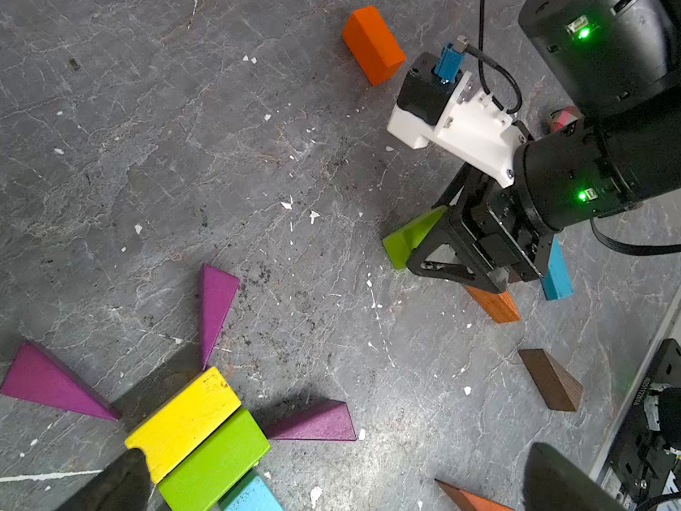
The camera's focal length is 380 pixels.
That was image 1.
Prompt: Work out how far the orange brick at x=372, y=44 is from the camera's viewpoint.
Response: Approximately 35.6 centimetres.

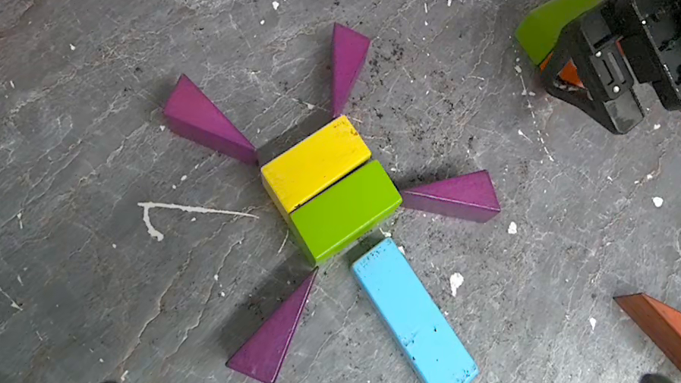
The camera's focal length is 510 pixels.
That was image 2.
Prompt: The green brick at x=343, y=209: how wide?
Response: Maybe 3.1 centimetres.

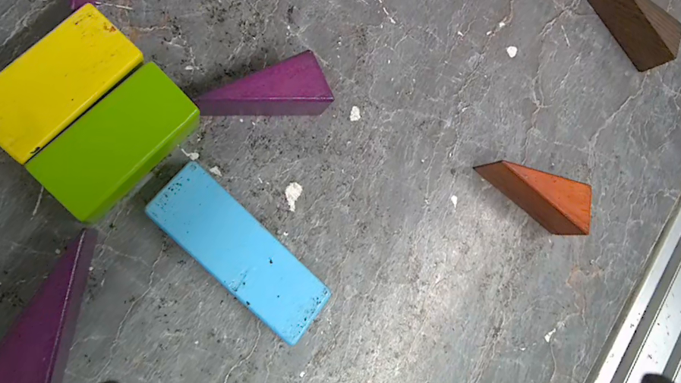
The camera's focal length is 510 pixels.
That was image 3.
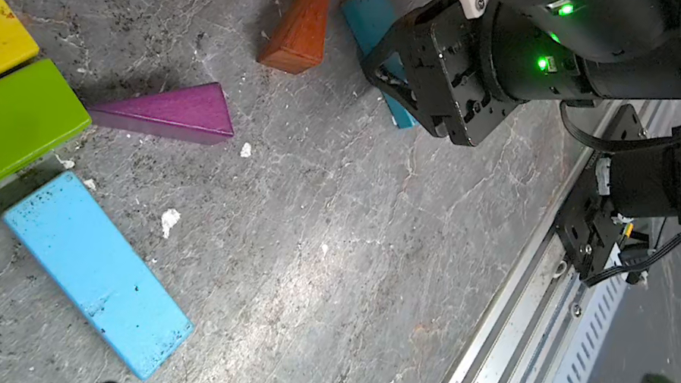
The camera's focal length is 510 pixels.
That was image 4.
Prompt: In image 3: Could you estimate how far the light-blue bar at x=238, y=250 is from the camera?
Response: Roughly 22.4 centimetres.

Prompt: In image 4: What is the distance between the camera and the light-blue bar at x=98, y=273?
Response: About 21.1 centimetres from the camera.

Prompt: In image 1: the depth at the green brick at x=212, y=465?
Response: Estimated at 22.1 centimetres.

